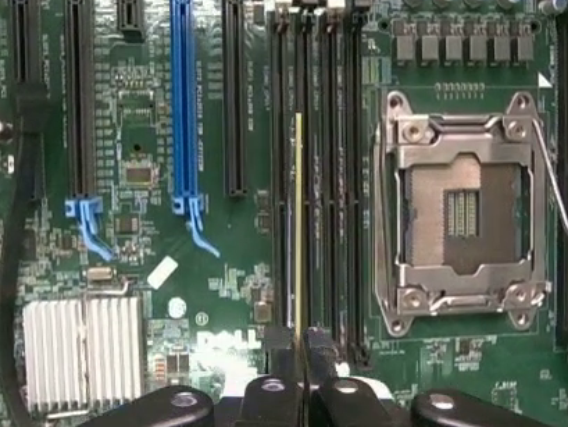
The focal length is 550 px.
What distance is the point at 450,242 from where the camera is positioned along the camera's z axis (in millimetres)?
236

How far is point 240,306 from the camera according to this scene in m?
0.230

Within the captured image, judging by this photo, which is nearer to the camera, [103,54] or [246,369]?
[103,54]

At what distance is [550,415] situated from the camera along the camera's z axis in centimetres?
25.4

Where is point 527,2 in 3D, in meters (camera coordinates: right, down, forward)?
(0.104, -0.091, 0.233)

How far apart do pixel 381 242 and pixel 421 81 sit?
7.0cm

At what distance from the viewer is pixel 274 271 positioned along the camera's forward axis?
229 mm

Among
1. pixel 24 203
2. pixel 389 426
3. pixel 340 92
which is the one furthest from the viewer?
pixel 340 92

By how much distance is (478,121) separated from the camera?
0.231m

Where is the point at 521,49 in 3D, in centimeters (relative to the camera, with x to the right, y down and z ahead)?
(9.9, -6.8, 22.8)

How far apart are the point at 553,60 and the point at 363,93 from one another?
0.281 feet

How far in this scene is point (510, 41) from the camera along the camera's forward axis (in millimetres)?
231

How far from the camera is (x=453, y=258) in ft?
0.775

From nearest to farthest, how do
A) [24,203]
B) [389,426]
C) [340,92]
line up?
[389,426], [24,203], [340,92]

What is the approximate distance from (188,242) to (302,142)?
2.44 inches

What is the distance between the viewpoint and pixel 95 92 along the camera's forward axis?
21.2cm

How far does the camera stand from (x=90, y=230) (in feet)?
0.675

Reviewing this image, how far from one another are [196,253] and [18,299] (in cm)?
7.4

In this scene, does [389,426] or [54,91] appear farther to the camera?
[54,91]

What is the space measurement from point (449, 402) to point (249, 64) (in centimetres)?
15.6

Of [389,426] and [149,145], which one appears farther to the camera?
[149,145]

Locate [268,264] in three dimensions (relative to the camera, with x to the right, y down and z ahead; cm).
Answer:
(-0.7, 2.1, 22.9)

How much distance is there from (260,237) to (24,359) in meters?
0.107
